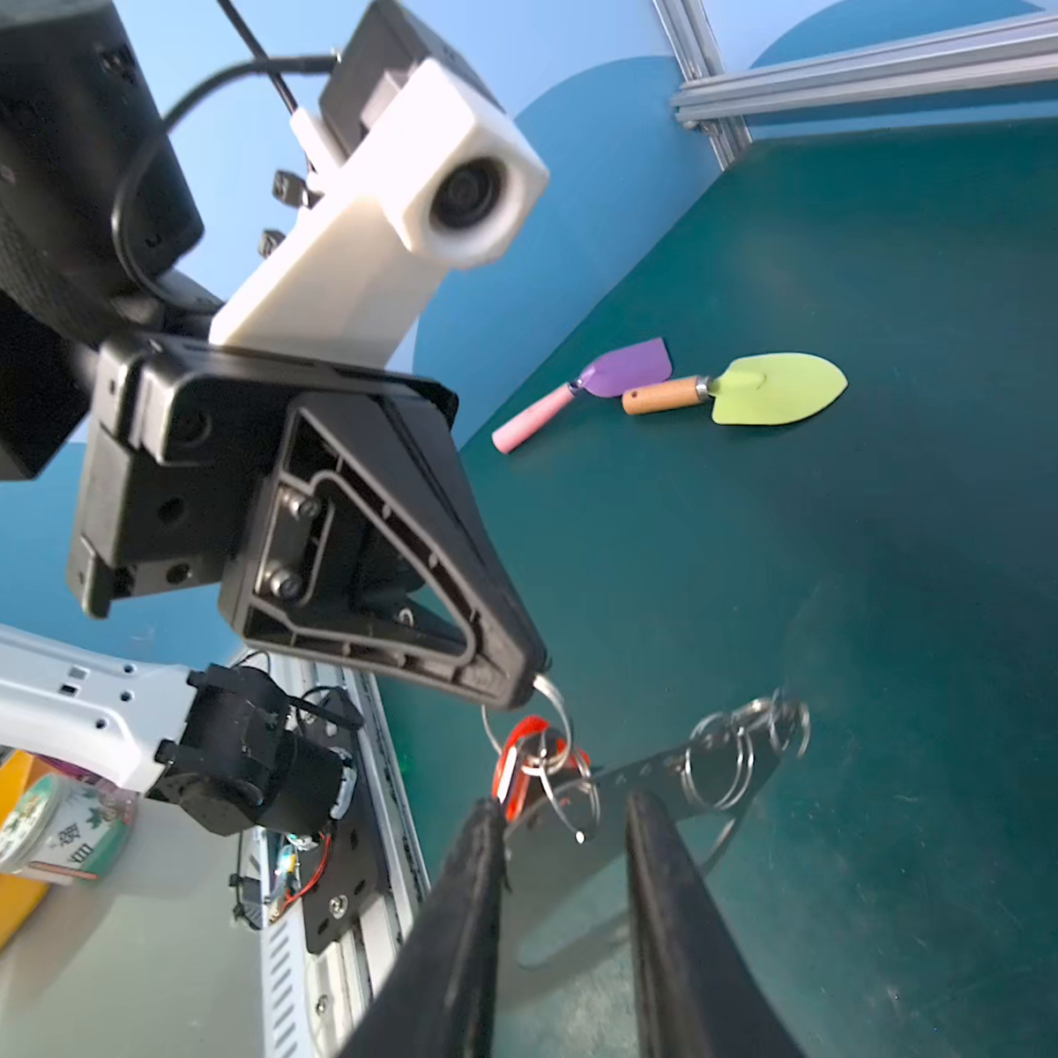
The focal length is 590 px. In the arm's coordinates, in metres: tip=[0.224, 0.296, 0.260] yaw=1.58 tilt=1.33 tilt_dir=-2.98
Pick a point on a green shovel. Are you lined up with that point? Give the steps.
Green shovel: at (774, 389)
Where the gripper would land if it went straight down: (881, 1024)
Error right in the picture ~ 0.061 m, after correcting for the viewing angle (in raw pixels, the point is left of the landing spot)
Error up in the picture ~ 0.350 m
Picture right, in the arm's axes = (cos(yaw), sin(yaw)) = (cos(1.58), sin(1.58)) = (-0.009, 1.000)
Picture up, in the arm's axes = (-sin(yaw), cos(yaw)) = (-1.000, -0.009)
Move = error right * picture right + error up * picture up = 0.061 * (-0.009, 1.000) + 0.350 * (-1.000, -0.009) = (-0.351, 0.058) m
Target = tip + move = (0.224, 0.296) + (-0.351, 0.058) = (-0.127, 0.354) m
Distance to move = sqrt((-0.351)**2 + 0.058**2) = 0.356 m
Lined up (within 0.02 m)? 0.356 >= 0.02, so no
